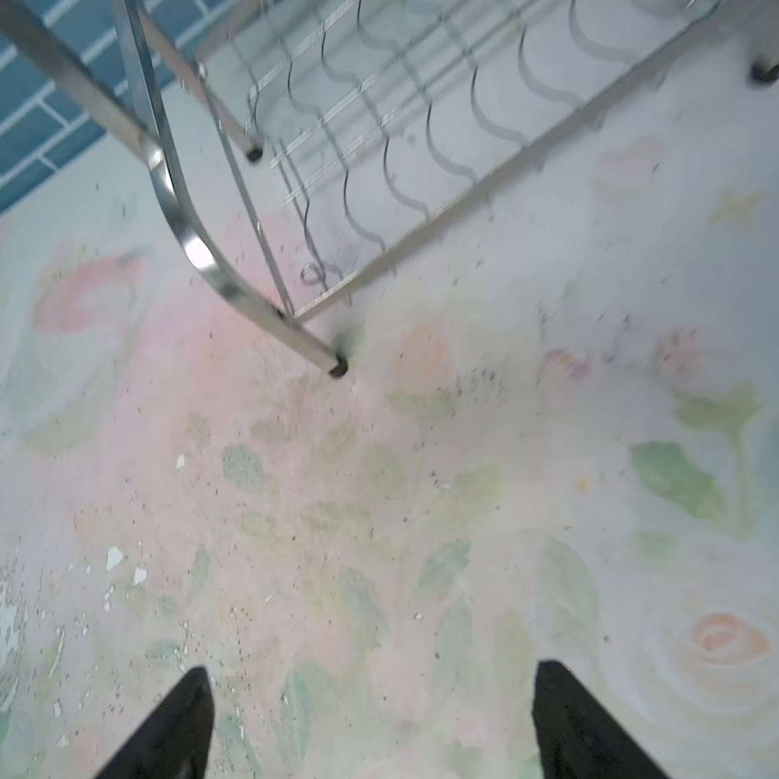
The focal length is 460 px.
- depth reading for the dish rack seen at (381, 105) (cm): 38.3
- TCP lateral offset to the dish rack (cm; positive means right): 1.2
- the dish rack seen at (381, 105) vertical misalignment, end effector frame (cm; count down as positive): -13.5
